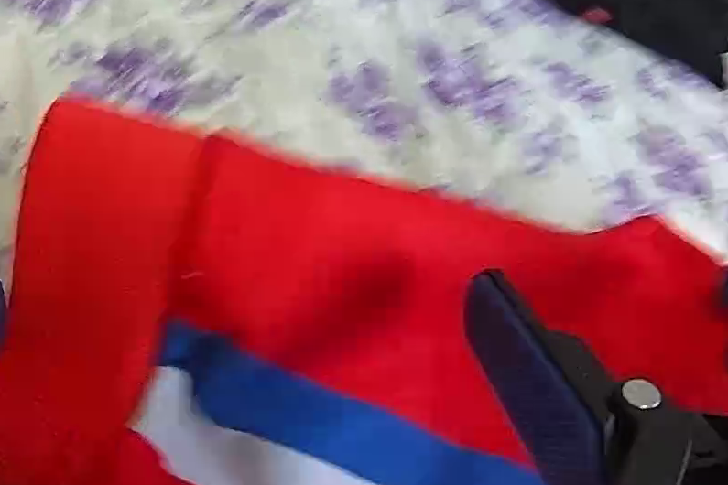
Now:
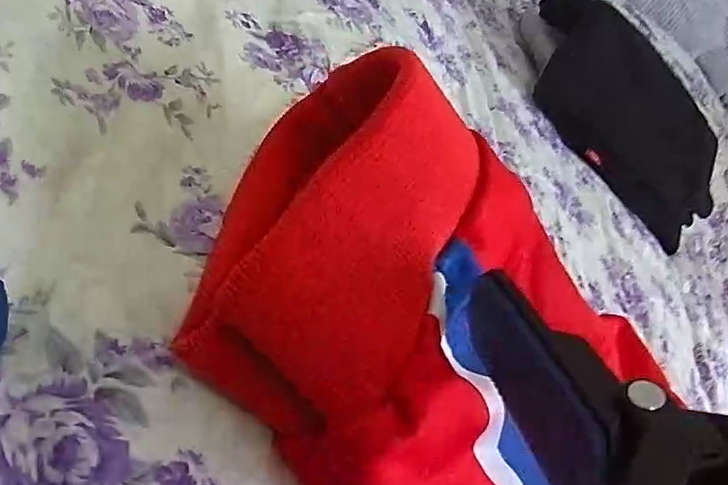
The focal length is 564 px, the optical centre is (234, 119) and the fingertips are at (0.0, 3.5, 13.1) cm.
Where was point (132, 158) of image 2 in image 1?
out of view
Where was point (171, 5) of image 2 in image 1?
out of view
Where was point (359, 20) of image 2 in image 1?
out of view
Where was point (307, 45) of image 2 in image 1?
[149, 51]
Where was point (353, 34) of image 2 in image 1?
[218, 9]
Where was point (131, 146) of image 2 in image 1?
out of view
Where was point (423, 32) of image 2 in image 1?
out of view
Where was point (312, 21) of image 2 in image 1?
[159, 18]
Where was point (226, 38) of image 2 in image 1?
[43, 90]
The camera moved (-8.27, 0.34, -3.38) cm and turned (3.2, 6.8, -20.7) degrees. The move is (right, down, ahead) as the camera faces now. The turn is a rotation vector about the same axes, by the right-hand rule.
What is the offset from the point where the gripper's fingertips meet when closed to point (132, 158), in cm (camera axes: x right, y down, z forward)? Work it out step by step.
Match in image 1: out of view, so can't triangulate
Estimated depth ~ 15.1 cm
Right of the camera = (x - centre x) * depth / focal length = (132 - 234) * 15.1 / 564 = -2.7 cm
Down from the camera = (y - centre y) * depth / focal length = (158 - 119) * 15.1 / 564 = 1.0 cm
From the fingertips = (right, down, depth) - fingertips = (-2.7, 1.0, 15.1) - (0.0, 3.5, 13.1) = (-2.7, -2.5, 2.0) cm
Between the fingers? no
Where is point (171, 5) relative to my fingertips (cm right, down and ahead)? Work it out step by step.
Match in image 1: out of view, so can't triangulate
Estimated depth ~ 21.9 cm
Right of the camera = (x - centre x) * depth / focal length = (171 - 234) * 21.9 / 564 = -2.4 cm
Down from the camera = (y - centre y) * depth / focal length = (5 - 119) * 21.9 / 564 = -4.4 cm
From the fingertips = (right, down, depth) - fingertips = (-2.4, -4.4, 21.9) - (0.0, 3.5, 13.1) = (-2.4, -7.9, 8.8) cm
Between the fingers? no
